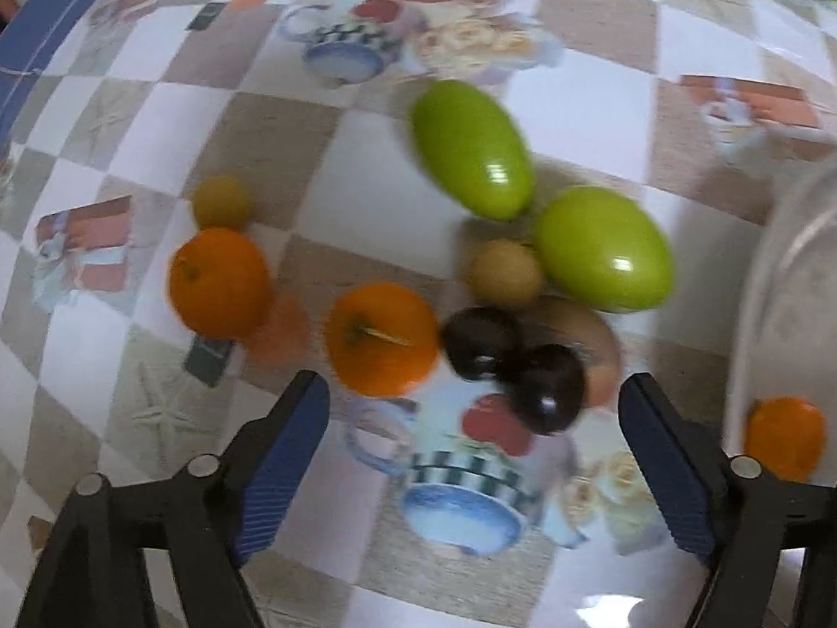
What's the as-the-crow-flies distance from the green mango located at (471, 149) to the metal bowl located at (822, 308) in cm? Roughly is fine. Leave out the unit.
17
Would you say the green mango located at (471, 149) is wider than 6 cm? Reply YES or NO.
NO
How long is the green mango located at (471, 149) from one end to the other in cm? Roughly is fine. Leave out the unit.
5
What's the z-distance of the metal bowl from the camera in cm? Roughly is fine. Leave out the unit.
15
